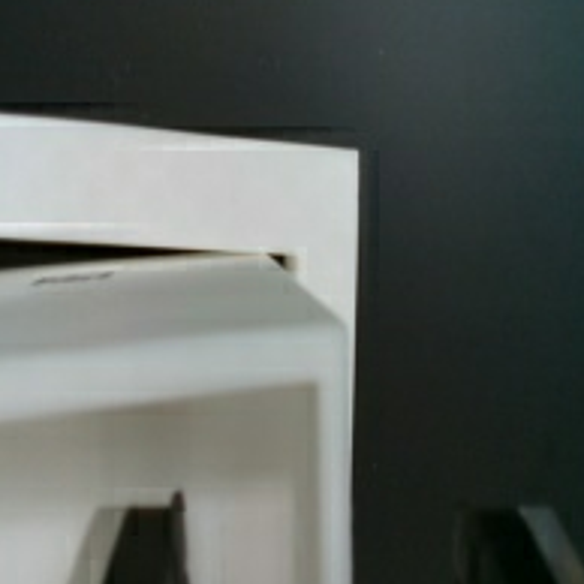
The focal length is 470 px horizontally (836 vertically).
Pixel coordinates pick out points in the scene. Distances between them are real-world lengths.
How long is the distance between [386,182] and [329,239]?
4.4 cm

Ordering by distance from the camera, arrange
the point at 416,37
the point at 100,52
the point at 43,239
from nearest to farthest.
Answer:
the point at 43,239, the point at 100,52, the point at 416,37

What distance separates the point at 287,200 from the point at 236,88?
0.133 ft

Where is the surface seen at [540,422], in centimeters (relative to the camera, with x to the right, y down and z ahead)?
(10.7, 3.2, 20.6)

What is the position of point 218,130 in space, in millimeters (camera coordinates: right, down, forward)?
(-27, -34, 176)

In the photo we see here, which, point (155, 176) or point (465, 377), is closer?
point (155, 176)

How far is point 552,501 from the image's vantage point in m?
0.209

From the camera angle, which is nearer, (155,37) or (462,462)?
(155,37)

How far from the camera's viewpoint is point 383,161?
188mm

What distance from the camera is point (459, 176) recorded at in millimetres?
194

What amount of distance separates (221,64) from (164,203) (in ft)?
0.151

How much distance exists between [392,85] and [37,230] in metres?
0.129

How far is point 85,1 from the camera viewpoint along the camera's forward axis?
0.546 feet

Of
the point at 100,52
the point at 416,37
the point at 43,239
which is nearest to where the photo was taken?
the point at 43,239

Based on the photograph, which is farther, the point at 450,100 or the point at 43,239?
the point at 450,100

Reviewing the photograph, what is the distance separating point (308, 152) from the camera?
15.3 centimetres

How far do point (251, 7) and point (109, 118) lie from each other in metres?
0.056

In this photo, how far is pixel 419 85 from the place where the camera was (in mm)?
189

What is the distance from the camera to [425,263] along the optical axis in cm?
19.4

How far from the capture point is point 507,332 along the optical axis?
0.661ft

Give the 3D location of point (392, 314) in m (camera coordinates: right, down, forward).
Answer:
(0.041, 0.005, 0.192)

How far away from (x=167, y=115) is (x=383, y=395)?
104 mm

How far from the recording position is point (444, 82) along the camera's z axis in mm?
191
